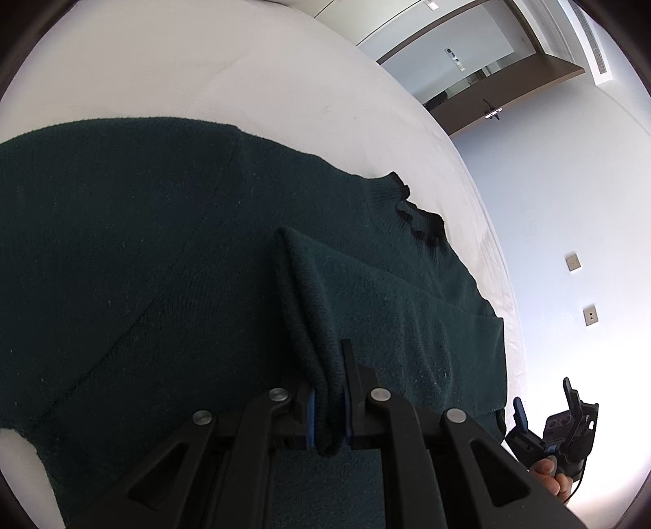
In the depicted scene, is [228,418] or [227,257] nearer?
[228,418]

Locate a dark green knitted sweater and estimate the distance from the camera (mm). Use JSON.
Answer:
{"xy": [163, 265], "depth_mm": 88}

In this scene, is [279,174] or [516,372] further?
[516,372]

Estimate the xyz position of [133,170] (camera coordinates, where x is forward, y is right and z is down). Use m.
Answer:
(0.082, -0.089, -0.051)

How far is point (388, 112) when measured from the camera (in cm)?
41.8

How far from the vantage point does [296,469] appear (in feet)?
0.31

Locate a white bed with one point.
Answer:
[204, 73]

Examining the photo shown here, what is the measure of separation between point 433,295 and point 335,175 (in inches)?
5.48

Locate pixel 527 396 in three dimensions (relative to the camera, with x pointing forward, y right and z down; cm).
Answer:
(44.5, 53.0, 30.1)

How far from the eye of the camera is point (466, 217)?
1.605 ft

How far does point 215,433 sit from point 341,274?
10.3 centimetres

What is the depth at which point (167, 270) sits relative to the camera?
0.09 meters

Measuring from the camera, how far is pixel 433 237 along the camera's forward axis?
0.26 meters

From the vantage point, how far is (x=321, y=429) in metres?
0.08

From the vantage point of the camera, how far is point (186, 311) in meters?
0.09

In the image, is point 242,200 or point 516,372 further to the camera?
point 516,372

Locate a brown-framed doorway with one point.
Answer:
(468, 53)

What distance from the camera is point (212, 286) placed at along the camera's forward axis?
10.2cm

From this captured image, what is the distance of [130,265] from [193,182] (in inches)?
2.08

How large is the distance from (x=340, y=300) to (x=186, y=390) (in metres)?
0.09
